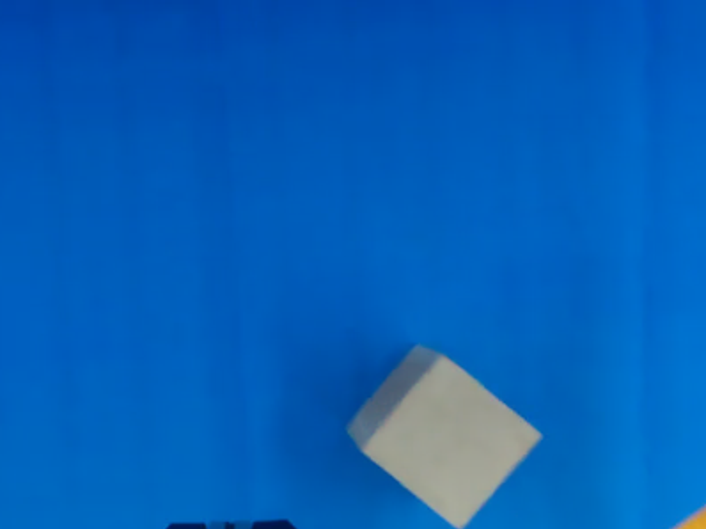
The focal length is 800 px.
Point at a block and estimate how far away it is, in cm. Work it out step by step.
Position in the image: (439, 434)
Edge pixels: (382, 386), (501, 484)
Apparent size = sqrt((501 - 382)^2 + (484 - 386)^2) = 154 px
True size: about 7.3 cm
Distance = focal length * true size / apparent size = 800 * 7.3 / 154 = 37.9 cm
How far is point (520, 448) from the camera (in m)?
0.370
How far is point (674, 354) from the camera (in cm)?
42.5
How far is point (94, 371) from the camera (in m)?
0.432
